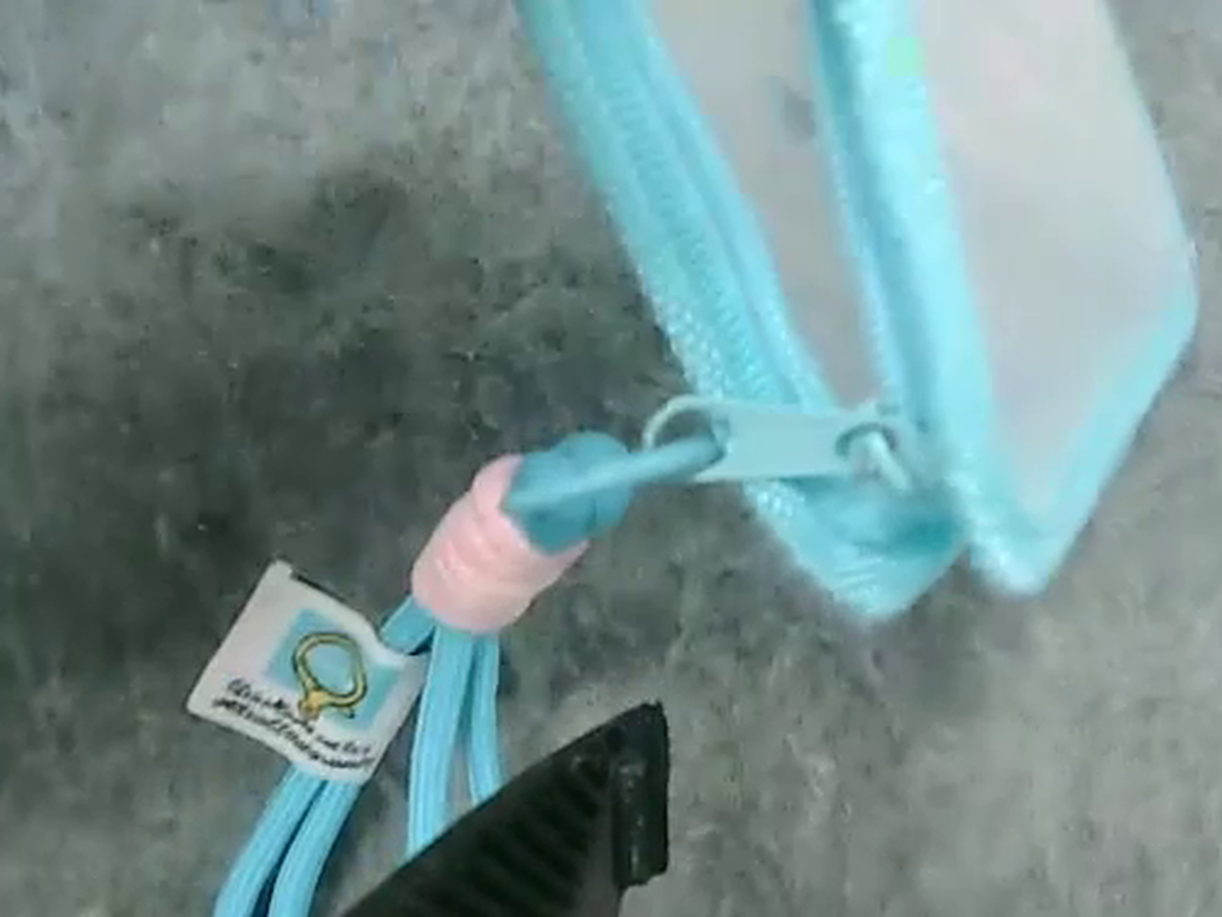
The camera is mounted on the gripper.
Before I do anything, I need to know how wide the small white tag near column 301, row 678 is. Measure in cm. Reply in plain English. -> I'd say 3.1 cm.
